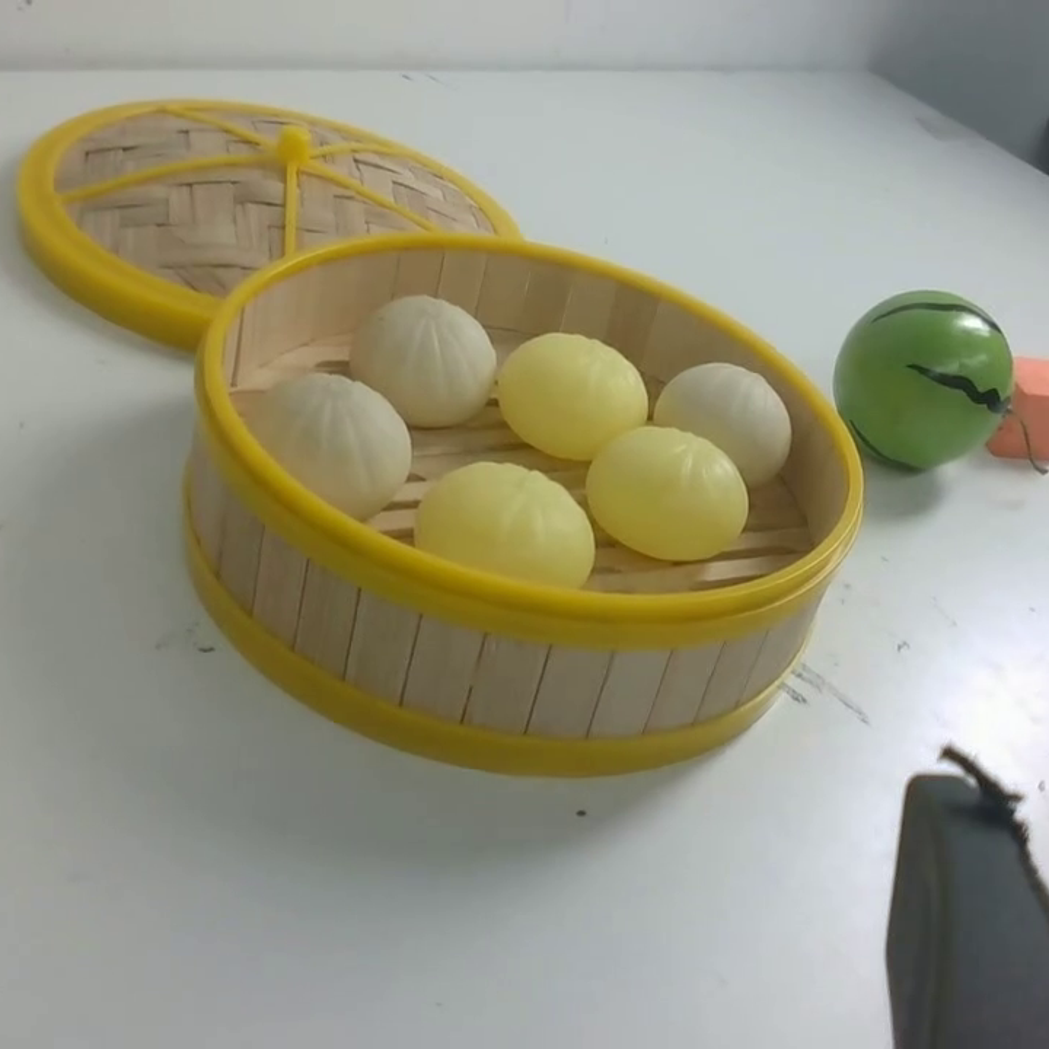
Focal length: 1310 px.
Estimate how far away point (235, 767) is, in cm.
36.2
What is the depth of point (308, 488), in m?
0.393
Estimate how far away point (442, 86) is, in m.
0.832
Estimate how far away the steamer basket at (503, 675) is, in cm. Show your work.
Real size ≈ 19.1 cm
Edge pixels: (198, 421), (821, 594)
Apparent size = √((821 − 198)² + (594 − 421)²) = 647 px
Distance from the camera = focal length × real size ÷ apparent size = 1310 × 19.1 ÷ 647 = 38.7 cm
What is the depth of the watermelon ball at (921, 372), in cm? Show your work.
Real size ≈ 7.4 cm
Edge pixels: (885, 300), (962, 455)
Apparent size = √((962 − 885)² + (455 − 300)²) = 173 px
Distance from the camera = focal length × real size ÷ apparent size = 1310 × 7.4 ÷ 173 = 56.0 cm
